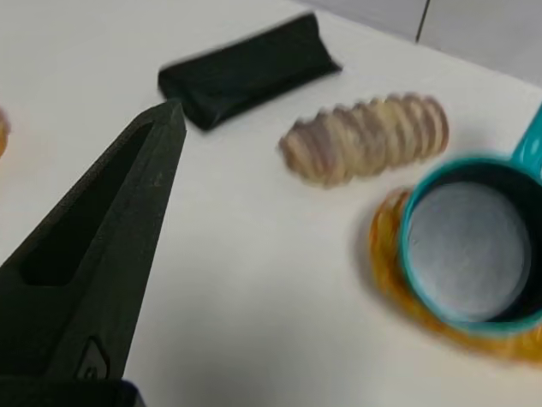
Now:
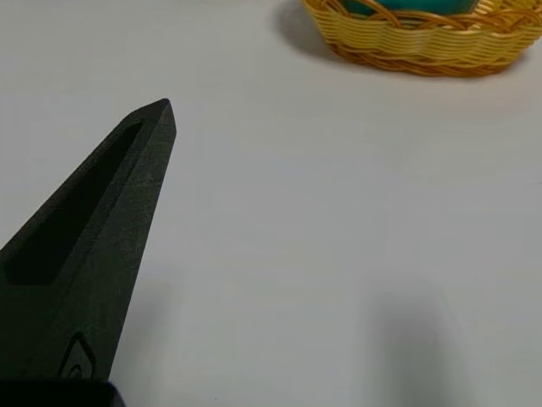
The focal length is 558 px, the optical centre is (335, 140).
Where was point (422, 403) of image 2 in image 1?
out of view
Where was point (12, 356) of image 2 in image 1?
on the gripper
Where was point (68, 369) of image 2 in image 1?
on the gripper
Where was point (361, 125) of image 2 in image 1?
[389, 401]
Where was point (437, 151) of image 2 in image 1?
out of view
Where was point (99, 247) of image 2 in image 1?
on the gripper
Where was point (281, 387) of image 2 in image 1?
out of view
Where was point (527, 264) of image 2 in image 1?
out of view
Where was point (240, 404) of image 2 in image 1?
out of view
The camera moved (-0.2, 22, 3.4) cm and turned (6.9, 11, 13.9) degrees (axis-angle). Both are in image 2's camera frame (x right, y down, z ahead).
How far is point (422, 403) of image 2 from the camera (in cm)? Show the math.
Same point in image 1: out of view, so can't triangulate
Depth ≈ 19.1 cm
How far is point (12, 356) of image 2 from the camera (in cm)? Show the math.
Same point in image 1: it moves with the camera, so can't triangulate
Depth ≈ 6.3 cm
